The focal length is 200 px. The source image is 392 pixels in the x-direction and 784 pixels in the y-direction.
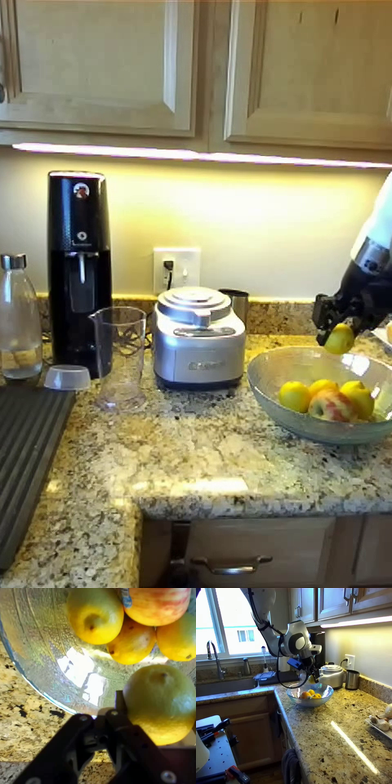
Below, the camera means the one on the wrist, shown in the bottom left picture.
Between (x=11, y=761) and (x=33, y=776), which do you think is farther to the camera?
(x=11, y=761)

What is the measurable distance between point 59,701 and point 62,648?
0.067 meters

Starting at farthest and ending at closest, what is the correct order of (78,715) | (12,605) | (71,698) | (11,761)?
(11,761)
(71,698)
(12,605)
(78,715)

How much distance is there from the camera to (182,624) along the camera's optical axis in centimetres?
22.6

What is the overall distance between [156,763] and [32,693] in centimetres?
33.6

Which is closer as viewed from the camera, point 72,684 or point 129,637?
point 129,637

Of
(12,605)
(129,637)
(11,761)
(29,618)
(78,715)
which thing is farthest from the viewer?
(11,761)

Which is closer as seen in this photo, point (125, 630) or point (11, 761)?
point (125, 630)

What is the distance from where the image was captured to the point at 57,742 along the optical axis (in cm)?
9.9

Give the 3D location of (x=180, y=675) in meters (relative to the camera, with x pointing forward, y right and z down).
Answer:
(0.133, 0.057, -0.007)

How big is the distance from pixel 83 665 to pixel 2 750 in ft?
1.139

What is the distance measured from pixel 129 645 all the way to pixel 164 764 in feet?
0.603

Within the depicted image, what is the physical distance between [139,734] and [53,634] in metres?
0.184

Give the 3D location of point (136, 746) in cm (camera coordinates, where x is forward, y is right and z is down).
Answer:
(8.6, 1.7, 2.7)

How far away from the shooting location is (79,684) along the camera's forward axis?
0.916ft

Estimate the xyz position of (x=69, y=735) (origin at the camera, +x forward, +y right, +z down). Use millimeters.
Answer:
(104, -14, 25)

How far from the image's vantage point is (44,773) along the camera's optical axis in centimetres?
8.0

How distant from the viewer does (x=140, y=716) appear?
5.04 inches

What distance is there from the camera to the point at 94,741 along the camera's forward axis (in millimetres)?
117

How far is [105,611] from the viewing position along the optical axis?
0.620ft

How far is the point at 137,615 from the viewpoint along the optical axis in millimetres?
198

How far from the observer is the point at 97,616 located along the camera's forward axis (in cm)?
18.9

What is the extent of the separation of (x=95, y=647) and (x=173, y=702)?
0.205 metres
